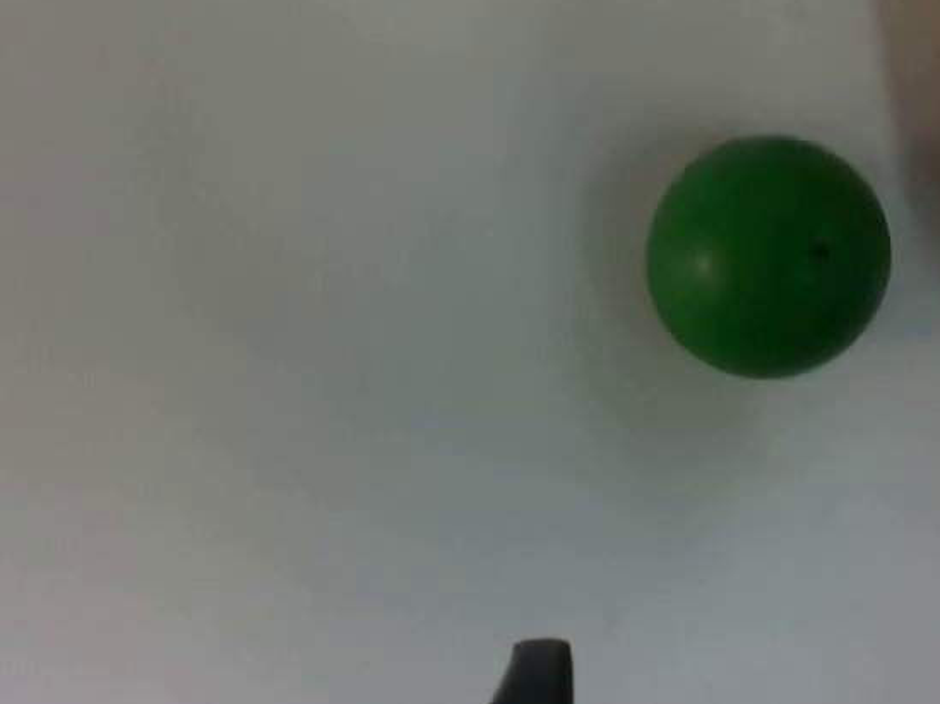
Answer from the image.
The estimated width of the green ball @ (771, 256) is 4.3 centimetres.
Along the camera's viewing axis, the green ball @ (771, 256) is 17.8 centimetres out.
